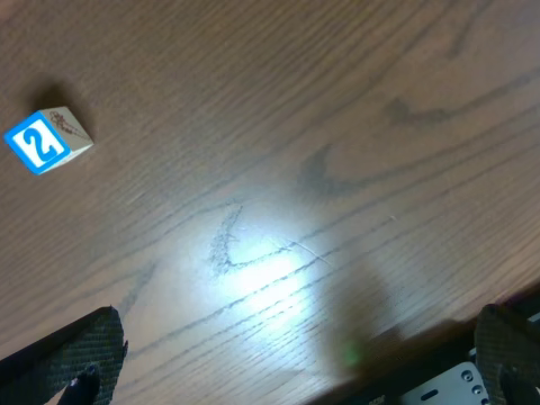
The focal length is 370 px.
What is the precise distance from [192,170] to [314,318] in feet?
0.51

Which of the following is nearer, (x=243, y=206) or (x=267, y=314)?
(x=243, y=206)

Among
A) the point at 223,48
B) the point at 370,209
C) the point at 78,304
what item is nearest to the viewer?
the point at 223,48

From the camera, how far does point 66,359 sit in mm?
76

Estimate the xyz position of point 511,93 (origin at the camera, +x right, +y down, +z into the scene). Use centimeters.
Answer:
(16.8, -7.6, 24.2)

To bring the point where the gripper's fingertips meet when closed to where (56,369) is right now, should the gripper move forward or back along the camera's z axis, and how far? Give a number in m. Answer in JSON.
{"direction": "back", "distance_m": 0.022}

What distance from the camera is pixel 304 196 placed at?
10.58 inches

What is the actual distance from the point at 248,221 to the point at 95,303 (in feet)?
0.47

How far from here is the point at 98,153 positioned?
0.856 ft

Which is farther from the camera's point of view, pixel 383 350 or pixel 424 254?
pixel 383 350

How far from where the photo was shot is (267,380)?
32.6 centimetres

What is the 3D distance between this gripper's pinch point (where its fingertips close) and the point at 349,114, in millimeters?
187

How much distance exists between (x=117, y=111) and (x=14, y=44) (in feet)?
0.23

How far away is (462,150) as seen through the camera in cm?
25.5

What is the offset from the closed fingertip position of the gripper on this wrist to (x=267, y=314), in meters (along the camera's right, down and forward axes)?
(-0.008, 0.058, 0.208)

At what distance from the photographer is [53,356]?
7.3 centimetres

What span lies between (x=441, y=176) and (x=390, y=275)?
0.289 feet

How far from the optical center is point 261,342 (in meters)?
0.31

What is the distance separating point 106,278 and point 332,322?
18.6 cm

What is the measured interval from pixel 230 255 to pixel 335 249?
0.08 m

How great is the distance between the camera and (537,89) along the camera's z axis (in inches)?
9.45

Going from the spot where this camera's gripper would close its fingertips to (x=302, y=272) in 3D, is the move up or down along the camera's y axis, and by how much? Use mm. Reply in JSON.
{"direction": "down", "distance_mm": 21}

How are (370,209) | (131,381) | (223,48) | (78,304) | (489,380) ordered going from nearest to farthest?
(489,380) < (223,48) < (370,209) < (78,304) < (131,381)

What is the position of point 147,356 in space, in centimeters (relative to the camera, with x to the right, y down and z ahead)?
(-10.3, 13.1, 31.8)

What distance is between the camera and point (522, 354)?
73 mm

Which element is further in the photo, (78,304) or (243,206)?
(78,304)

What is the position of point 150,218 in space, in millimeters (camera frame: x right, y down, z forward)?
(-88, 12, 276)
